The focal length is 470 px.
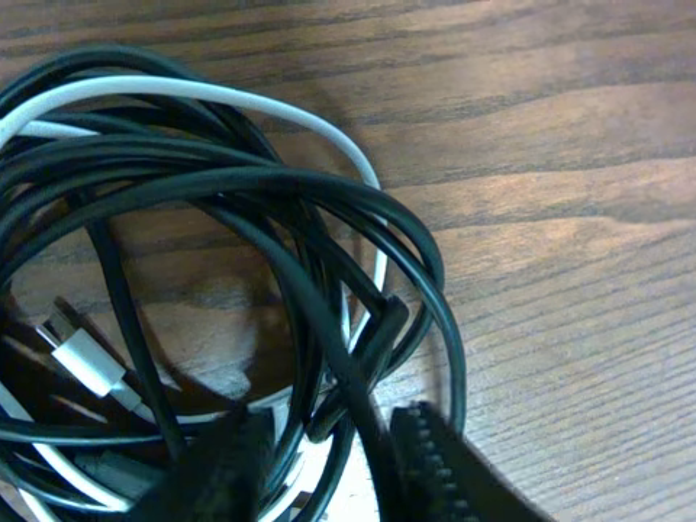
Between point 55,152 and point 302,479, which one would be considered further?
point 302,479

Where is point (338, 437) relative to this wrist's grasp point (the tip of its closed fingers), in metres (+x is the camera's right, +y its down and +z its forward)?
(0.002, 0.011, 0.024)

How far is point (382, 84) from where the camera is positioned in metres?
0.14

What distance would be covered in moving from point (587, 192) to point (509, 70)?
46 millimetres

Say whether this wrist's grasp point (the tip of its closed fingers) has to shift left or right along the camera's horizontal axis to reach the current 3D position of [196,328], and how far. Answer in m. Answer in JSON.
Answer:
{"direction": "left", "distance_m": 0.037}

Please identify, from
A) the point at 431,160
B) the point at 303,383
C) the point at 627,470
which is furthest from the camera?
the point at 627,470

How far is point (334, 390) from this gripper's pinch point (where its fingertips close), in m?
0.02

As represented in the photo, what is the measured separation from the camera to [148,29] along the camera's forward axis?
0.394ft

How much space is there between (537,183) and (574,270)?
31 millimetres

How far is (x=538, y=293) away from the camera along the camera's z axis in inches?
5.97

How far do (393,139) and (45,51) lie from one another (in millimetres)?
94

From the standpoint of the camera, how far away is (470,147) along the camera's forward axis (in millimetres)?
143

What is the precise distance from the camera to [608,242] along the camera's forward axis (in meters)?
0.16

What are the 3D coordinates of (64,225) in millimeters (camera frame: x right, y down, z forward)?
(-64, -8, 103)

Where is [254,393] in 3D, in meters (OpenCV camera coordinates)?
(-0.027, 0.038, 0.134)

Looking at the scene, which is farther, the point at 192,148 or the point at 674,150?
the point at 674,150

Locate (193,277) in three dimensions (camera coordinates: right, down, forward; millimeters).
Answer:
(-42, 5, 127)

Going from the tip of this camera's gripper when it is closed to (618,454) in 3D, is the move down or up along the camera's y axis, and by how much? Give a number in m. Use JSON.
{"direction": "down", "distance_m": 0.033}

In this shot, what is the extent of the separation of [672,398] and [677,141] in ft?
0.29

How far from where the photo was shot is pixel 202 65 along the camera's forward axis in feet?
0.41

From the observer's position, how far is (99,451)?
0.360 ft

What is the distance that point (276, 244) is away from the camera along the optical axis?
110 millimetres

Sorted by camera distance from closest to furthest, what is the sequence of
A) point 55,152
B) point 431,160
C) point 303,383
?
1. point 55,152
2. point 303,383
3. point 431,160

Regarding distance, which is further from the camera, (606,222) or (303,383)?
(606,222)

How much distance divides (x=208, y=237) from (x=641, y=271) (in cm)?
14.0

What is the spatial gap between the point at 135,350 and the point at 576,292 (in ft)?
0.44

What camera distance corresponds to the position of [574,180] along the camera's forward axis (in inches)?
5.96
